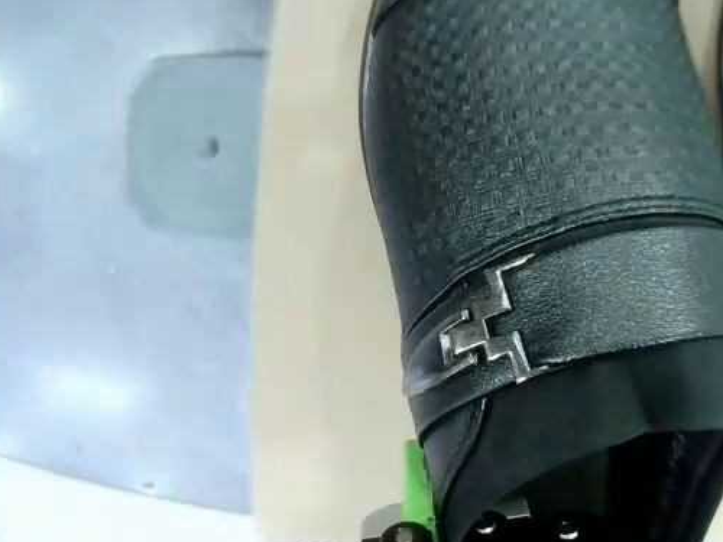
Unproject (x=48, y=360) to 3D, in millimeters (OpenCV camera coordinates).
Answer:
(-881, 226, 1271)

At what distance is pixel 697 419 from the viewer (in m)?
0.081

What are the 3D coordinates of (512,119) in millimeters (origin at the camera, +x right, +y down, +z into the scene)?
(32, -34, 108)

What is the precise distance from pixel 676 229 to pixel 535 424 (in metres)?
0.048

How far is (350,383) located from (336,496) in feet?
0.269

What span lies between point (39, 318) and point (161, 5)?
0.852m

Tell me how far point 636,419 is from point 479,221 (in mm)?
51

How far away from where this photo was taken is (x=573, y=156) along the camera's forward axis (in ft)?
0.331

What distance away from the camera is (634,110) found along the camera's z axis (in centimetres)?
10.0

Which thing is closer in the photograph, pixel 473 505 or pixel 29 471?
pixel 473 505

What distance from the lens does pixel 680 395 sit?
82 millimetres

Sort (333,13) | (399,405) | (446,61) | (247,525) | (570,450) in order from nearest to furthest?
(570,450) < (446,61) < (333,13) < (399,405) < (247,525)

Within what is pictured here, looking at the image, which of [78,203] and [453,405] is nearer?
[453,405]

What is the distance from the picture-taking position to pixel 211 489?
1336mm

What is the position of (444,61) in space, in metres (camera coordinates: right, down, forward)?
(0.019, -0.050, 0.117)

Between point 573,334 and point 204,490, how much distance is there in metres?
1.472

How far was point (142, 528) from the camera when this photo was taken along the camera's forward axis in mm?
1393

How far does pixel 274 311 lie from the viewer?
26.3 centimetres

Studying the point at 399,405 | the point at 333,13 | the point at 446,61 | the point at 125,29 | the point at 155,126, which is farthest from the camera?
the point at 125,29

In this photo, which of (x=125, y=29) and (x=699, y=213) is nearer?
(x=699, y=213)

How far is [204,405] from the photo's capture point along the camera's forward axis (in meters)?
1.262

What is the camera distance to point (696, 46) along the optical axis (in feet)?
0.696

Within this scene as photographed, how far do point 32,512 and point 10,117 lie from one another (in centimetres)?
126.0
